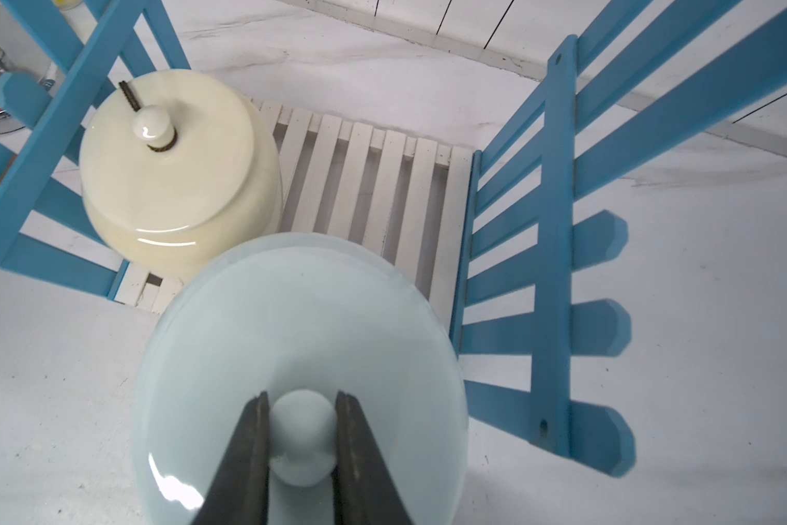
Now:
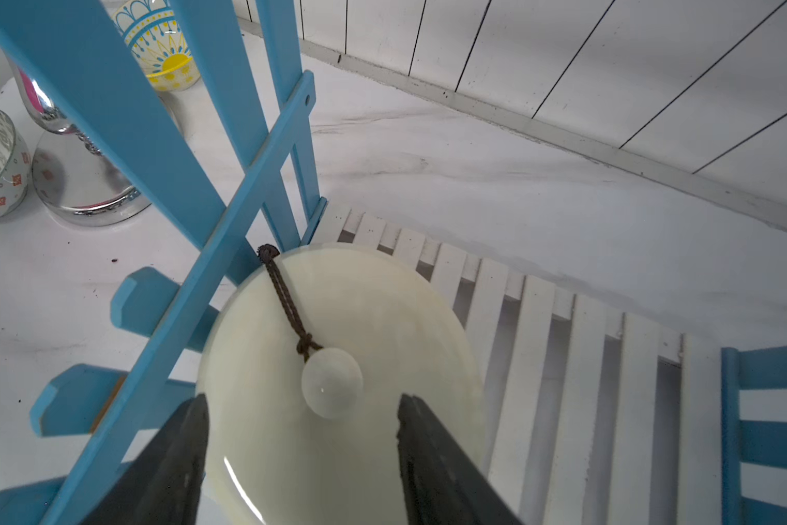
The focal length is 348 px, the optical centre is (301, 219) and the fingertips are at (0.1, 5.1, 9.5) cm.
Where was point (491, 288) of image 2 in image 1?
[328, 135]
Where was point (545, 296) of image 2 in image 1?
[365, 135]
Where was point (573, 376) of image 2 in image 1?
[379, 187]
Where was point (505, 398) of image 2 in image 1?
[334, 208]
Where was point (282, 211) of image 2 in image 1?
[144, 66]
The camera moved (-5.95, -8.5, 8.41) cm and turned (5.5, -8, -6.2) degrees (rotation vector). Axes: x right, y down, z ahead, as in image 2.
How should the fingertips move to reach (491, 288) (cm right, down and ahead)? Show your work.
Match in image 1: (328, 135)
Lens distortion: small, but non-square pixels can throw off triangulation
Depth ~ 25.4 cm
Right of the camera ~ 13.9 cm
Down from the camera ~ 4.7 cm
From the fingertips = (right, down, depth) - fingertips = (13.9, 4.7, 25.4) - (0.1, 5.1, 9.5) = (13.8, -0.4, 15.9) cm
Is that point where the fingertips would close? no
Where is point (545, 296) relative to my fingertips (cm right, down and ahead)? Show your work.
Match in image 1: (365, 135)
Lens distortion: small
Without the rotation = (365, 135) rotated by (-5.5, 8, 6.2) degrees = (422, 177)
Disparity in x = 422 - 545 = -123 px
Pixels from centre = 422 - 301 = 121 px
Depth = (focal length * move right - pixels from centre * move ahead) / disparity = (348 * (-5.95) - 121 * 8.41) / (-123) = (-2070.6 - 1017.61) / (-123) = -3088.21 / (-123) = 25.1 cm
Right of the camera ~ 17.7 cm
Down from the camera ~ 5.2 cm
From the fingertips = (right, down, depth) - fingertips = (17.7, 5.2, 25.1) - (0.1, 5.1, 9.5) = (17.6, 0.1, 15.6) cm
Is that point where the fingertips would close? no
